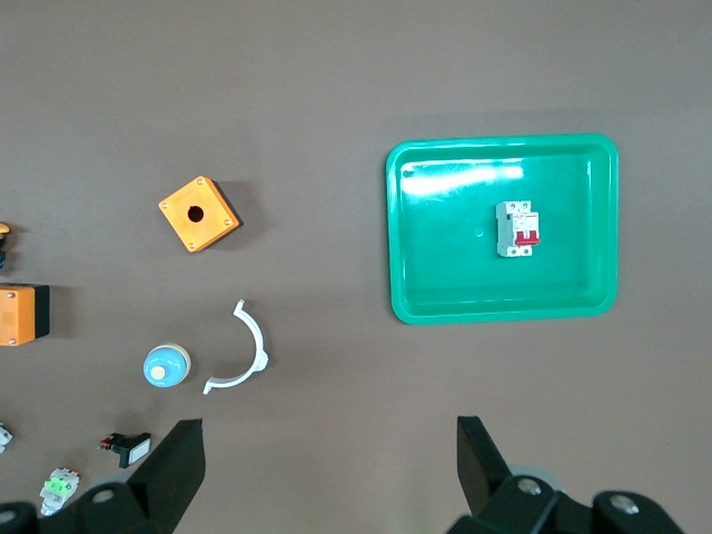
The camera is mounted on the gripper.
Q: 20 in wide hole, the green tray @ <501, 142> pass or not
(Y/N)
A: Y.
Q: How far back from the lens is the circuit breaker @ <516, 229>, in inches?
A: 22.7 in.
Q: So how far away from us is the green tray @ <501, 142> in this picture, in inches?
A: 24.0 in.
